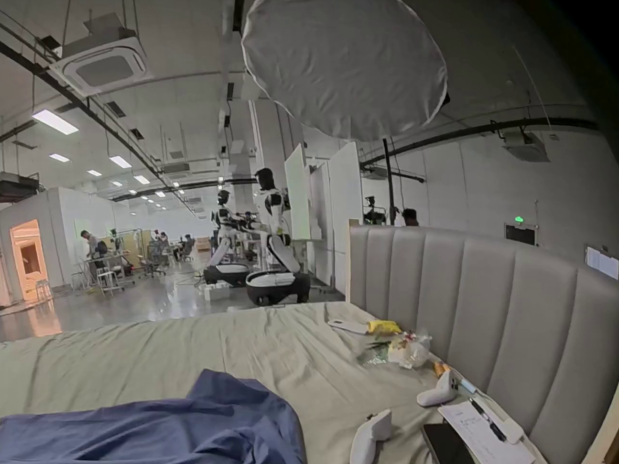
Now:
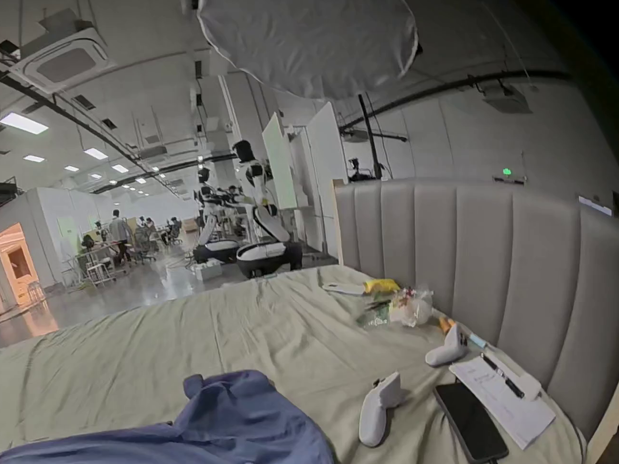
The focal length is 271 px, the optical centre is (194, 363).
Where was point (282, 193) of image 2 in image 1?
[296, 223]
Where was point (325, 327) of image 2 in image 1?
[327, 361]
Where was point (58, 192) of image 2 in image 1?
[78, 195]
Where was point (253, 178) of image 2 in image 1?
[271, 207]
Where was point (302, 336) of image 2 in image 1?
[305, 368]
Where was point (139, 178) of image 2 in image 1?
[159, 192]
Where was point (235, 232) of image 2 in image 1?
[247, 256]
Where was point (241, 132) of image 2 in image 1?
[264, 159]
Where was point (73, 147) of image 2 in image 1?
[99, 152]
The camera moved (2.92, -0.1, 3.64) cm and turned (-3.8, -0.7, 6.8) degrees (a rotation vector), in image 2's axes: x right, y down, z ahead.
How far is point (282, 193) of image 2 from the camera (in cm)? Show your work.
Match in image 1: (296, 223)
Lens distortion: too large to triangulate
Depth by eye ≈ 326.8 cm
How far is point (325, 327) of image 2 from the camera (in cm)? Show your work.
Match in image 1: (327, 361)
Lens distortion: too large to triangulate
Depth by eye ≈ 60.1 cm
